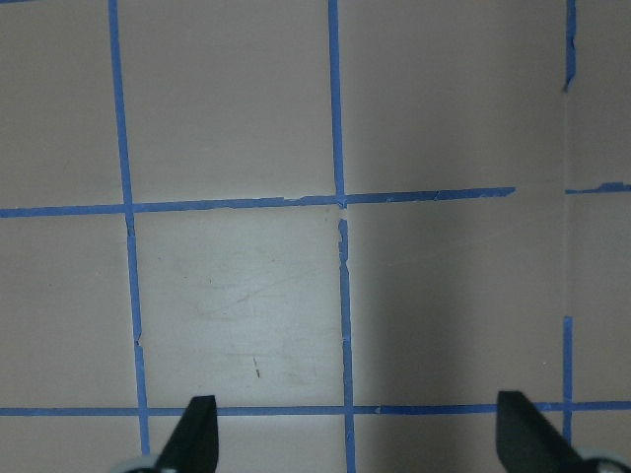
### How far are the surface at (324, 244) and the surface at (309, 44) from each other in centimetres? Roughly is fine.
21 cm

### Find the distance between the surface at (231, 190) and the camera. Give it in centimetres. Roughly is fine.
50 cm

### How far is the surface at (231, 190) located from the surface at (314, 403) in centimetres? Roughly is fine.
26 cm

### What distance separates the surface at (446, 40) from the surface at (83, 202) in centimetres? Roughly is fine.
43 cm

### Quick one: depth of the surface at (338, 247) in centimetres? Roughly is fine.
50 cm

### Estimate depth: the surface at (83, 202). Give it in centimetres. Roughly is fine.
51 cm

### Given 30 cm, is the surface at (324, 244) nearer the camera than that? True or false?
false

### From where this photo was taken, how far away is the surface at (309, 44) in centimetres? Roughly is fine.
48 cm

